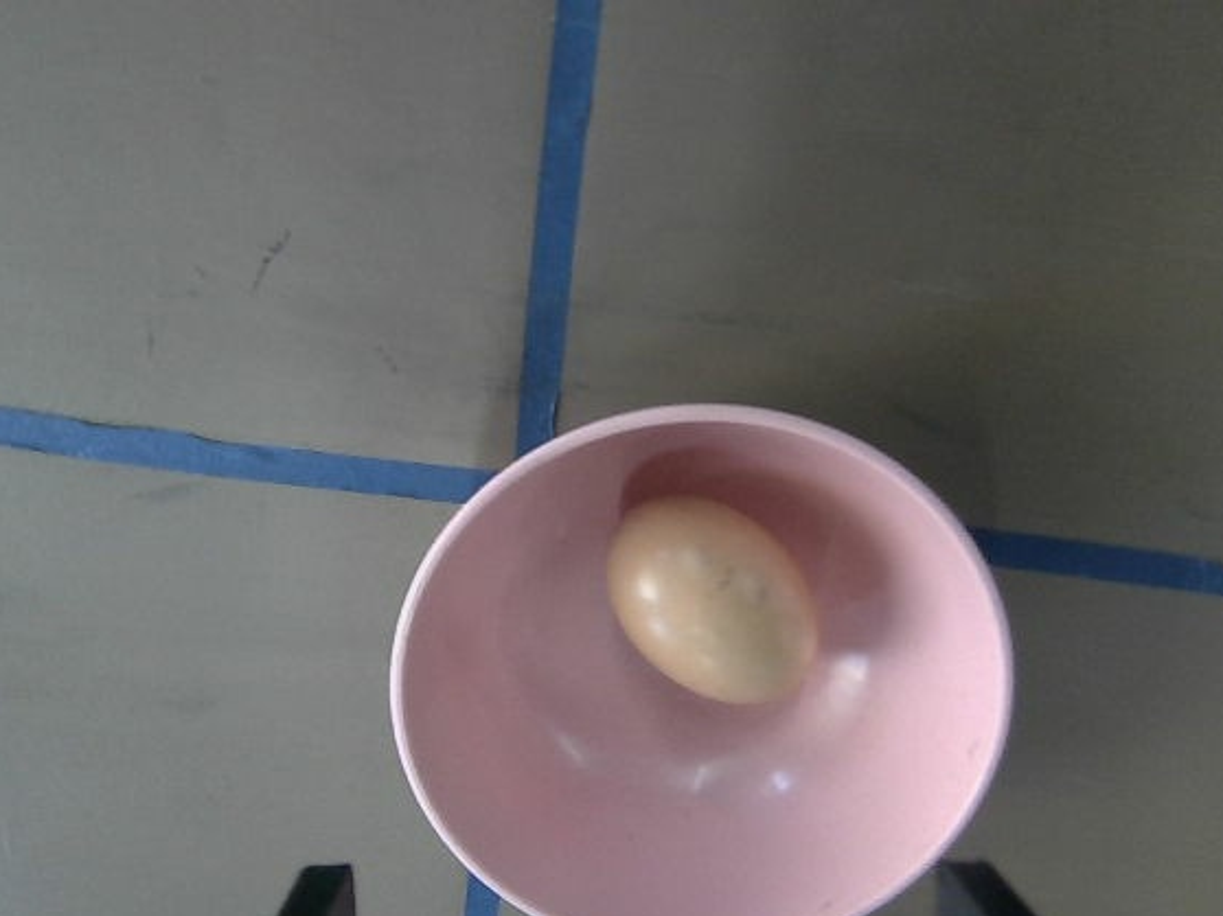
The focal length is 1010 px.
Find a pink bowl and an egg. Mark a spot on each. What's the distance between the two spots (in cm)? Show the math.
Pink bowl: at (575, 833), depth ≈ 26.0 cm
Egg: at (713, 597), depth ≈ 23.9 cm
Offset across the image ≈ 7.0 cm
Depth offset = 26.0 − 23.9 = 2.1 cm
Distance = √(offset across the image² + depth offset²) = √(7.0² + 2.1²) = 7.3 cm
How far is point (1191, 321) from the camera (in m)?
0.25
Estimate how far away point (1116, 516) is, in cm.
26.7
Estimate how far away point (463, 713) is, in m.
0.25
